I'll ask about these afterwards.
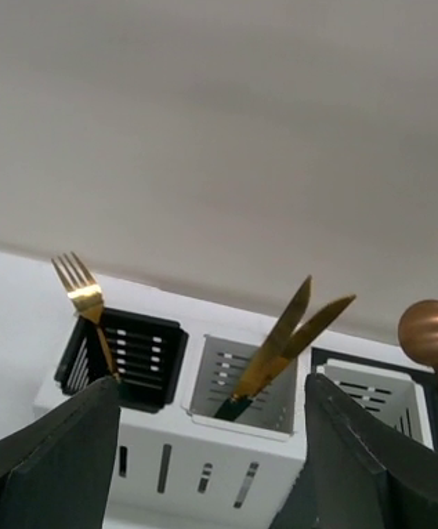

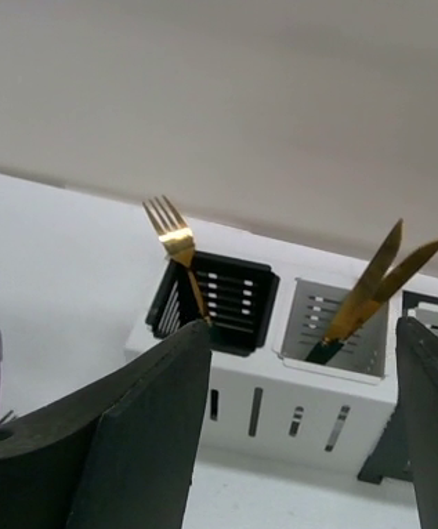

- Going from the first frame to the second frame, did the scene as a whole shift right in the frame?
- Yes.
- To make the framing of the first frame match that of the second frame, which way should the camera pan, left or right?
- Left.
